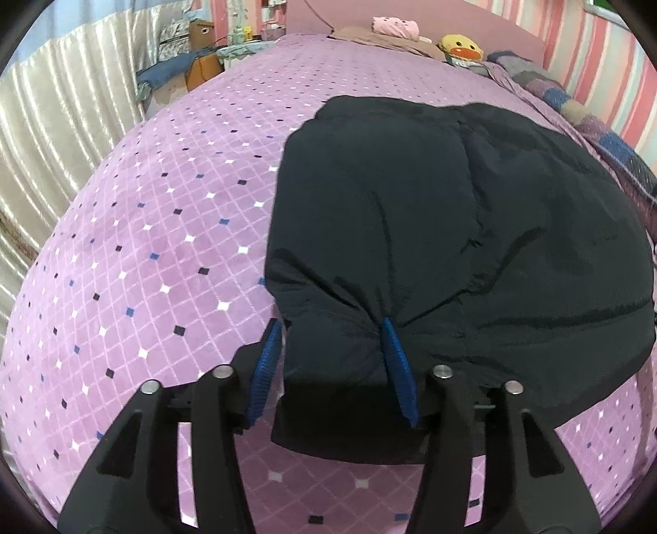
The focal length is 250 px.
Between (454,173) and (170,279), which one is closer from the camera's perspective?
(454,173)

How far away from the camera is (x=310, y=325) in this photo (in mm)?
115

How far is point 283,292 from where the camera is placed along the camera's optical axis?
124mm

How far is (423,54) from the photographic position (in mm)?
1017

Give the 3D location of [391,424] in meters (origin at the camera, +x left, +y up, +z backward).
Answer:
(-0.029, -0.075, -0.098)

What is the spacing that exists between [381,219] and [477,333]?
0.277 feet

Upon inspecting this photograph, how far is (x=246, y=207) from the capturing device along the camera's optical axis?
22.7 cm

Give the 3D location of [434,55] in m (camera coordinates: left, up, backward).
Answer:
(-0.617, 1.202, -1.013)

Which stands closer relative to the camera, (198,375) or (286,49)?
(198,375)

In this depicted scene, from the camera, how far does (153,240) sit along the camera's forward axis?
19.7 centimetres

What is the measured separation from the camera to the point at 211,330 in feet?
0.530

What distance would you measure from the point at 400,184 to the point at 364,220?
30mm

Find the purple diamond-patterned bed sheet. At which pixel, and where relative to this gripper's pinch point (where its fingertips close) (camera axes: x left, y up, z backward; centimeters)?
(143, 267), offset (16.1, 3.0, -4.9)

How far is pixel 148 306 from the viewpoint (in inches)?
6.33

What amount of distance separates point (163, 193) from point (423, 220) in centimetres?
26.4

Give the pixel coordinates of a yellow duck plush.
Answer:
(459, 47)

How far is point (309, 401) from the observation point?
102mm

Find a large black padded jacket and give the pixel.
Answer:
(451,229)

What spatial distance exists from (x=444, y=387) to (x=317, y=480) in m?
0.112

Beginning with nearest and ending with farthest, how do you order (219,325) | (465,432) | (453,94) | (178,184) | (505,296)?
(465,432), (505,296), (219,325), (178,184), (453,94)
